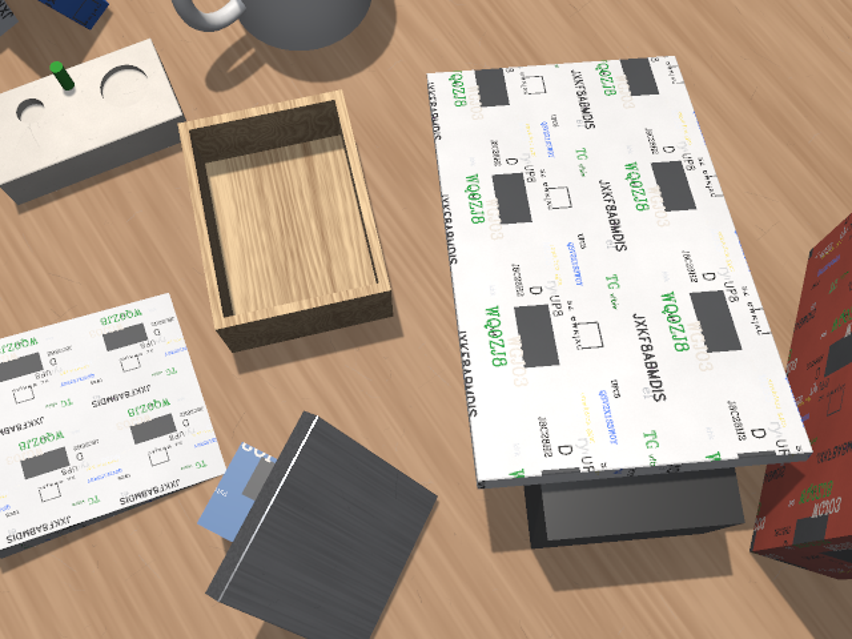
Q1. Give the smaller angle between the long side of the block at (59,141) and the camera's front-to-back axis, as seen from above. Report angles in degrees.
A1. 65°

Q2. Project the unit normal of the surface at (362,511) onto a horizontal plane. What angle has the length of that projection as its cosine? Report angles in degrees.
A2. 39°

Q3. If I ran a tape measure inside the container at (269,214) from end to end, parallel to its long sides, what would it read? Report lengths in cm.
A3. 10.4 cm

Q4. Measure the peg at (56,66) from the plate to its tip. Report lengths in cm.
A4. 1.8 cm

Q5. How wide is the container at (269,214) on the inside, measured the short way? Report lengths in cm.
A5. 7.7 cm

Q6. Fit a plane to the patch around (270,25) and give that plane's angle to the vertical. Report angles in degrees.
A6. 0°

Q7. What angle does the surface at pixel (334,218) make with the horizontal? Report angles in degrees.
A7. 0°

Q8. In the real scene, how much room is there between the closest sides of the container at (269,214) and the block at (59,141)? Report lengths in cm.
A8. 1.5 cm

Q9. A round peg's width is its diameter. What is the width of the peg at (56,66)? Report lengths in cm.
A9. 0.7 cm

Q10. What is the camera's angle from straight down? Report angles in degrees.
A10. 17°

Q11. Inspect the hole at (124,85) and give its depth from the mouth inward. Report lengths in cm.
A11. 0.4 cm

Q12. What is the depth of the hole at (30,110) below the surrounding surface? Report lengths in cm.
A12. 0.6 cm

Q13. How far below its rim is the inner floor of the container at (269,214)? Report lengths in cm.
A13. 3.8 cm

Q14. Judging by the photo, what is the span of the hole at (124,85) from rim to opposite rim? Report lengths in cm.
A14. 2.6 cm

